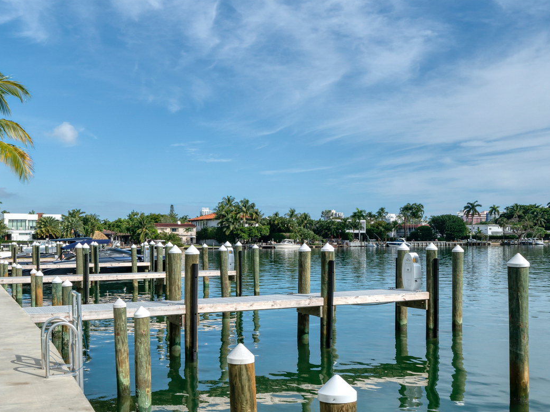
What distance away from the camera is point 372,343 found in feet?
57.3

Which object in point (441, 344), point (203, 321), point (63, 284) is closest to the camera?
point (63, 284)

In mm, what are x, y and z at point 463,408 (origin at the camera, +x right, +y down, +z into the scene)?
(3762, 4058, 10935)

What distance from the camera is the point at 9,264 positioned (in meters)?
34.6

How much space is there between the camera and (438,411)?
423 inches

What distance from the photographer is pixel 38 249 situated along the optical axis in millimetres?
30285

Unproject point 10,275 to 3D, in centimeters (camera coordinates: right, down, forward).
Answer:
(-1678, 440, 3377)

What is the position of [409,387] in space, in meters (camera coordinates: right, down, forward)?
(3.08, 4.18, 12.53)

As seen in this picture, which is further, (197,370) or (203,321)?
(203,321)

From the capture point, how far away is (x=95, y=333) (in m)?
19.1

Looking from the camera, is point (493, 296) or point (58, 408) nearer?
point (58, 408)

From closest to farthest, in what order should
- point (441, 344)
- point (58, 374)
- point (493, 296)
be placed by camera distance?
point (58, 374) < point (441, 344) < point (493, 296)

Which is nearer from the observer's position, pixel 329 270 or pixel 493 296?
pixel 329 270

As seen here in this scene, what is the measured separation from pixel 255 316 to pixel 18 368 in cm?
1404

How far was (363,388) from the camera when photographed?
12.4 metres

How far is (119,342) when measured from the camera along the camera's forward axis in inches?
404

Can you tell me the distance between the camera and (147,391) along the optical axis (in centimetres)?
983

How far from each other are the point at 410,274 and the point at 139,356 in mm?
10101

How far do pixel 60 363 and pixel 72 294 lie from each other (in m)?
2.51

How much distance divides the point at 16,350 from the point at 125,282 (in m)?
29.3

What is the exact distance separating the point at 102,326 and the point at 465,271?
3309 cm

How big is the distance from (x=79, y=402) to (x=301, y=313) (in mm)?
10590

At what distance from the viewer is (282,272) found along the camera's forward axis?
46176mm
